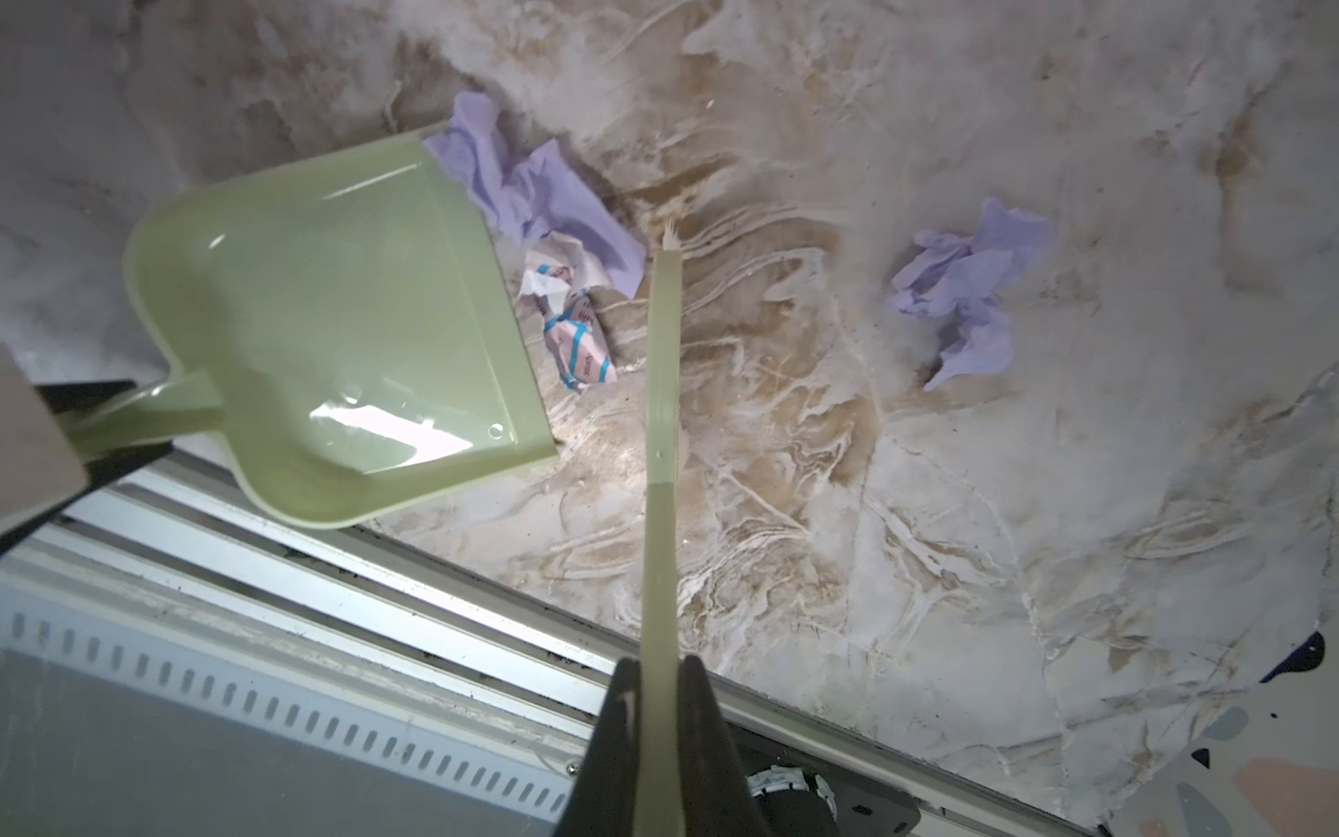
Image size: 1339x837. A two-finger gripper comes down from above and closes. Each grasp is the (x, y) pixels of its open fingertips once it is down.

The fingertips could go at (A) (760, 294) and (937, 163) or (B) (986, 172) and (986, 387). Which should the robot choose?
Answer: B

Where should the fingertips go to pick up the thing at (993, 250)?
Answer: [[941, 386], [1006, 180]]

